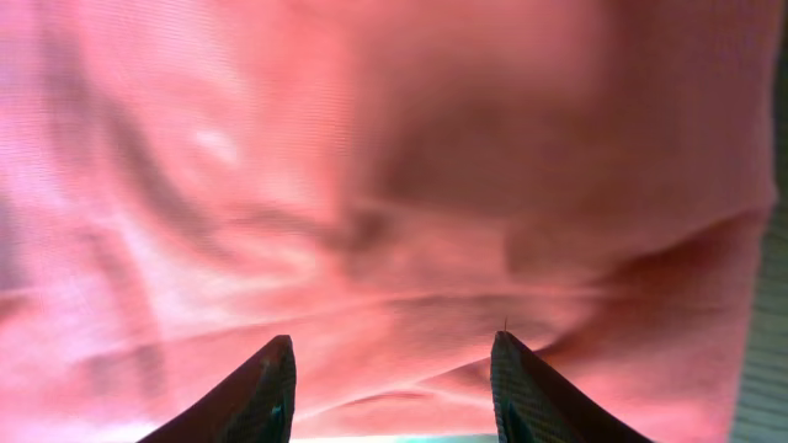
Question: How far above or below the gripper's pointing line does the cloth at (365, 176) sit in the in-hand camera? A rough figure will do. Tell me briefly.
Answer: It's 3 cm up.

Question: Would the hand remain short of the cloth at (365, 176) following a 2 cm forward move along its axis?
Answer: yes

